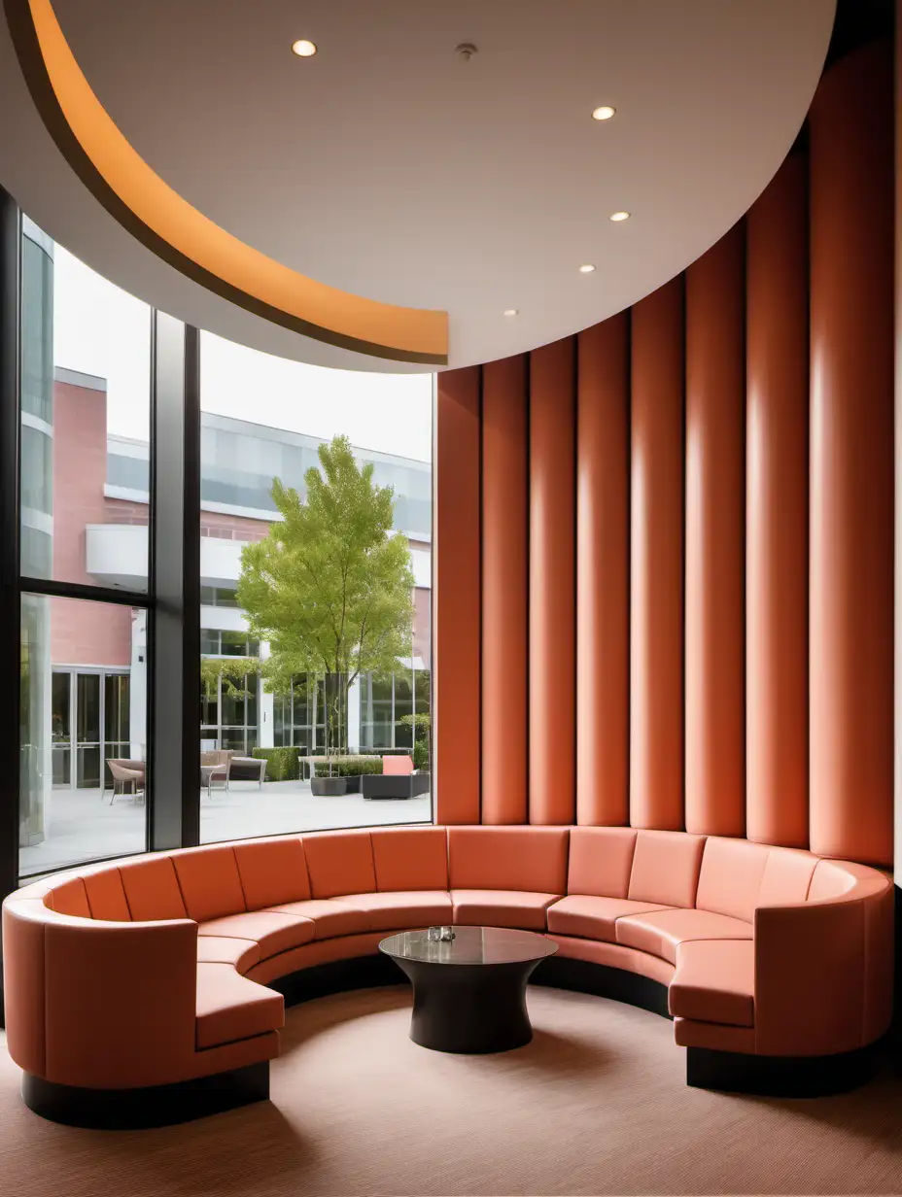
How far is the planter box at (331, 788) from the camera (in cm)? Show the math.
Opposite edges: (310, 786), (347, 786)
Real size ≈ 29.3 cm
Apparent size = 347 − 310 = 37 px
Focal length ≈ 970 px
Distance = focal length × real size ÷ apparent size = 970 × 29.3 ÷ 37 = 768.1 cm
